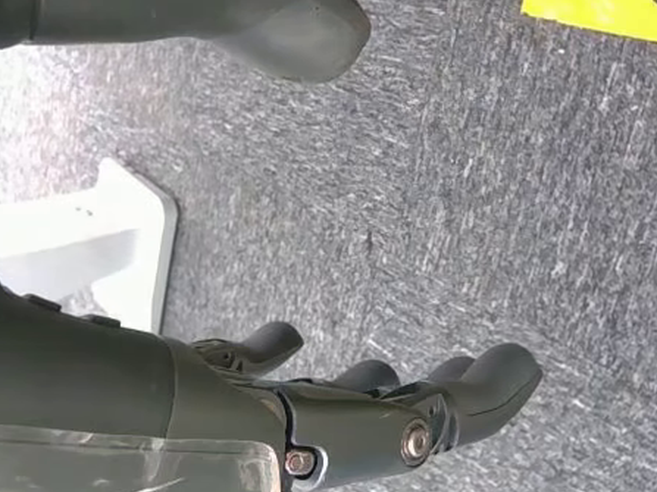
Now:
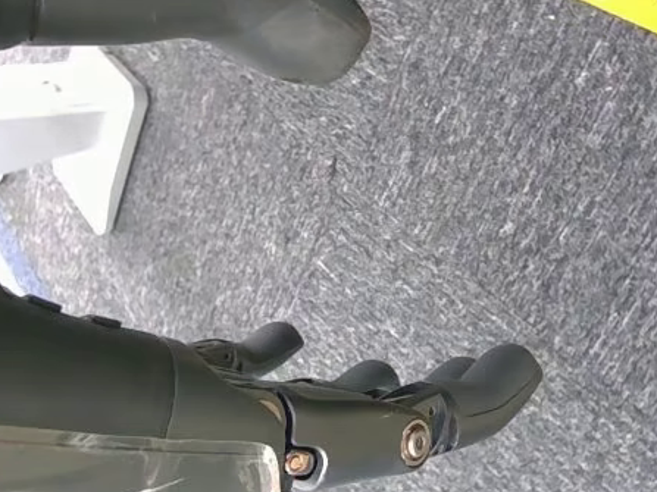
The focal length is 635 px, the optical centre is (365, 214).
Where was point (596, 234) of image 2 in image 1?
[653, 257]
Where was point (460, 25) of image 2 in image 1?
[472, 77]
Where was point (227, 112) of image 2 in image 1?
[255, 207]
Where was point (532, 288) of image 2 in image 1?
[598, 327]
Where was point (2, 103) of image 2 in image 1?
[39, 235]
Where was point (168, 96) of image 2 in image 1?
[196, 203]
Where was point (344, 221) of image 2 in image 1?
[389, 293]
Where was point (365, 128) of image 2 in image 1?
[394, 196]
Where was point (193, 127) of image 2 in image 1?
[224, 228]
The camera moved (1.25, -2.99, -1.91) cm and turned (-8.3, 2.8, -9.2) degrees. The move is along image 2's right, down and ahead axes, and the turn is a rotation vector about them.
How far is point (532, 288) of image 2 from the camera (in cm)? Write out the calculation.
Match in image 1: (598, 327)
Lens distortion: small
Without the rotation = (598, 327) rotated by (8.3, -2.8, 9.2) degrees = (547, 265)
Disparity in y = 265 - 288 = -23 px
Pixels from centre = 265 - 214 = 51 px
Depth = (focal length * move down - pixels from centre * move ahead) / disparity = (635 * (-2.99) - 51 * (-1.91)) / (-23) = (-1898.65 - (-97.41)) / (-23) = -1801.24 / (-23) = 78.3 cm
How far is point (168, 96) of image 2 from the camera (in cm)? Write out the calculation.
Match in image 1: (196, 203)
Lens distortion: small
Without the rotation = (196, 203) rotated by (8.3, -2.8, 9.2) degrees = (171, 79)
Disparity in y = 79 - 96 = -17 px
Pixels from centre = 79 - 214 = -135 px
Depth = (focal length * move down - pixels from centre * move ahead) / disparity = (635 * (-2.99) - (-135) * (-1.91)) / (-17) = (-1898.65 - 257.85) / (-17) = -2156.5 / (-17) = 126.9 cm
